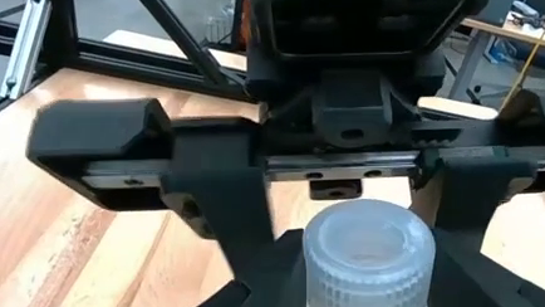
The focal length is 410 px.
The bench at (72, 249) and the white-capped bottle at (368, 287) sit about 0.33 meters from each other.
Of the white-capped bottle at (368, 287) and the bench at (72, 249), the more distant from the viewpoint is the bench.
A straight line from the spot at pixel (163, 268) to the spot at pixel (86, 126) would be 0.26 meters long.
